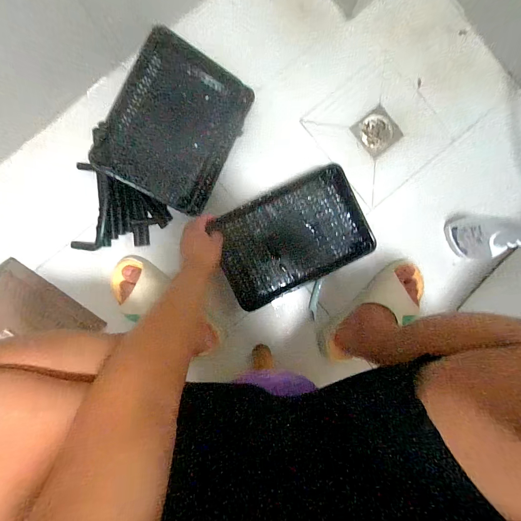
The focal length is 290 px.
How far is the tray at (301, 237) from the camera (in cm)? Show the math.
Edge pixels: (222, 270), (358, 203)
Physical span ≈ 34.2 cm
Apparent span = √((358 - 222)² + (270 - 203)²) = 152 px
Distance = focal length × physical span / apparent span = 290 × 34.2 / 152 = 65.2 cm
